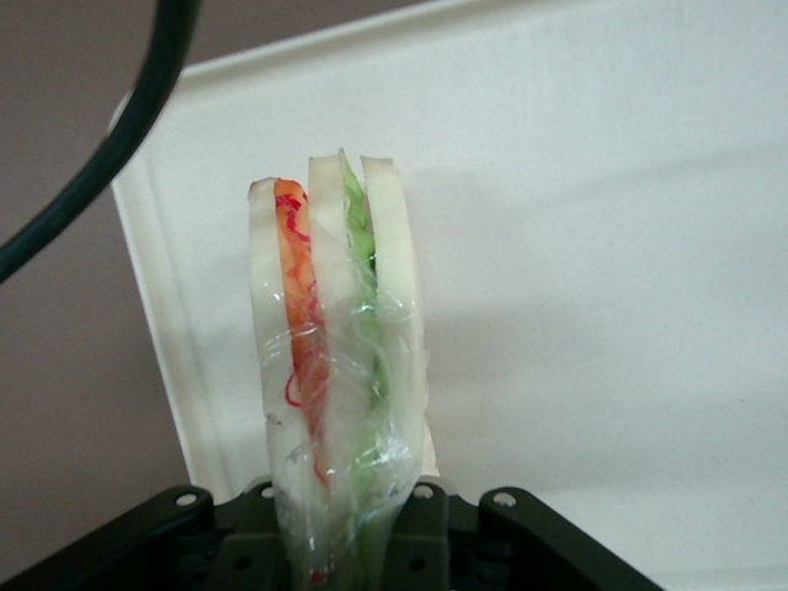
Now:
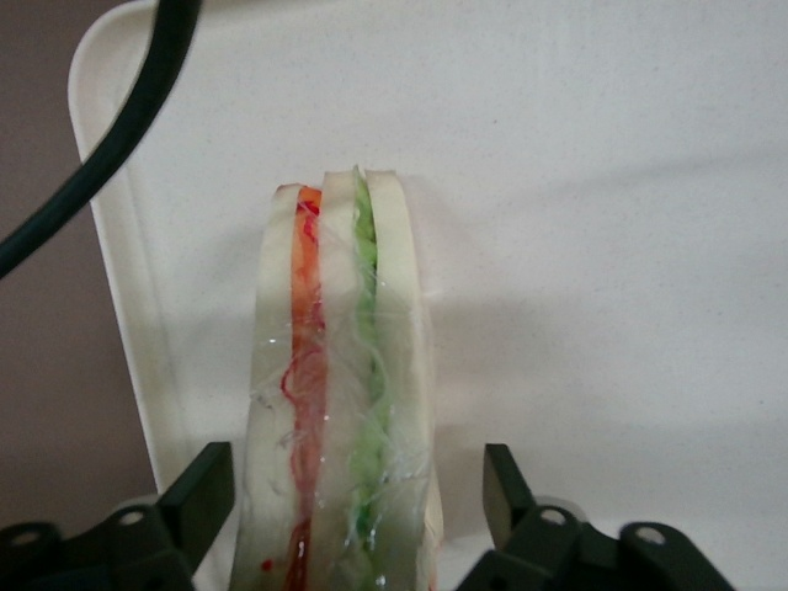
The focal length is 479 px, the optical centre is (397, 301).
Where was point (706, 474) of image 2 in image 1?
[697, 468]
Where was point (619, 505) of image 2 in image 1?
[622, 499]
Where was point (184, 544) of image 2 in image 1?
on the gripper
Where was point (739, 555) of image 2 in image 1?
[731, 540]
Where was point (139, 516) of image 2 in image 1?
on the gripper
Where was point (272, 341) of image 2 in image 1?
moved
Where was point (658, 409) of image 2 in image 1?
[651, 412]
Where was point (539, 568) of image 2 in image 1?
on the gripper
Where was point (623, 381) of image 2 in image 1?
[619, 388]
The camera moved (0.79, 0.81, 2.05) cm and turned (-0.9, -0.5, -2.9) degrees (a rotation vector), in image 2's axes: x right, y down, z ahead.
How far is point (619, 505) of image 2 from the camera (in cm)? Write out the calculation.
In image 1: (622, 499)
Lens distortion: small
With the camera's turn undone = (622, 499) rotated by (0.9, 0.5, 2.9) degrees = (616, 502)
Shift in x = 616 − 619 = -3 px, too small to triangulate
Depth ≈ 18.6 cm
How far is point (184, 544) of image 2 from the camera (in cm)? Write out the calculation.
In image 1: it moves with the camera, so can't triangulate
Depth ≈ 11.5 cm
